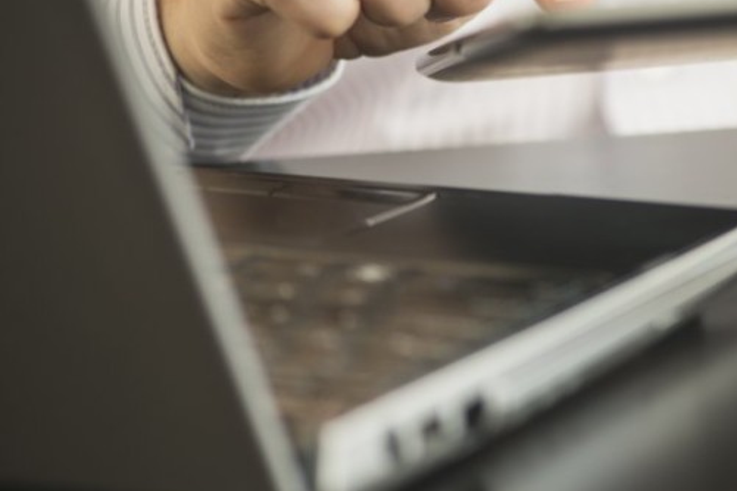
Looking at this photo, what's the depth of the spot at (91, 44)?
Its depth is about 44.5 cm.
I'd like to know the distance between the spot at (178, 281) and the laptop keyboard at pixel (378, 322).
~10.2 cm
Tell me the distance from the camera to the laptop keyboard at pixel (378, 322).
Close to 55.0 cm.
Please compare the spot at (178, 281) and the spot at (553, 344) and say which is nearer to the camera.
The spot at (178, 281) is closer to the camera.
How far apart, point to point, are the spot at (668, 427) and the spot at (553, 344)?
approx 3.5 cm
